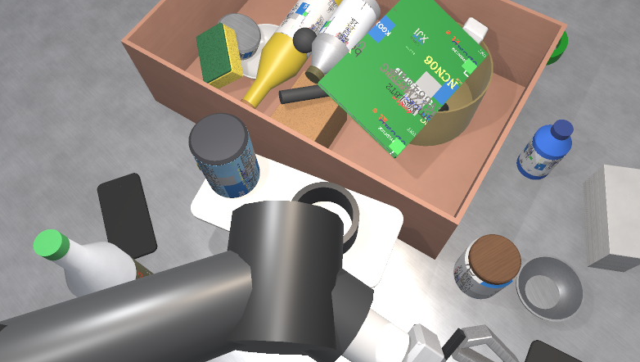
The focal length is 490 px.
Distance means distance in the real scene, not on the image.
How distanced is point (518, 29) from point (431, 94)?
0.694ft

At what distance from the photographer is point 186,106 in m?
0.89

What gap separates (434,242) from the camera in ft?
2.47

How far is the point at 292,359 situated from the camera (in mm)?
754

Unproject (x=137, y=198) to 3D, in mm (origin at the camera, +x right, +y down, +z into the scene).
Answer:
(-318, 31, 866)

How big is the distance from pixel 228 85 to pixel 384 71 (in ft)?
1.10

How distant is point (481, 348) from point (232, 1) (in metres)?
0.80

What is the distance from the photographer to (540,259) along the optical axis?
778 mm

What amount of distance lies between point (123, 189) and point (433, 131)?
21.68 inches

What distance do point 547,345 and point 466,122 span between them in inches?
15.13

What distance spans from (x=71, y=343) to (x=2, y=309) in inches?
23.12

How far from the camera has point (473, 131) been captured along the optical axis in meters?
0.91

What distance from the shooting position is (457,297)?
0.79 metres

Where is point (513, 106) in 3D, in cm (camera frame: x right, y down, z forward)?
(36.4, -13.9, 92.8)

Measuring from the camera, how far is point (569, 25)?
1.01 metres

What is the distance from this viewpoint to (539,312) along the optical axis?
2.497ft

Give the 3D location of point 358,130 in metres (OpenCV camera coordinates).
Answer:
(0.070, -0.093, 0.916)

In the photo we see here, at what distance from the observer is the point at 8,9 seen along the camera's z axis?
106.9 cm
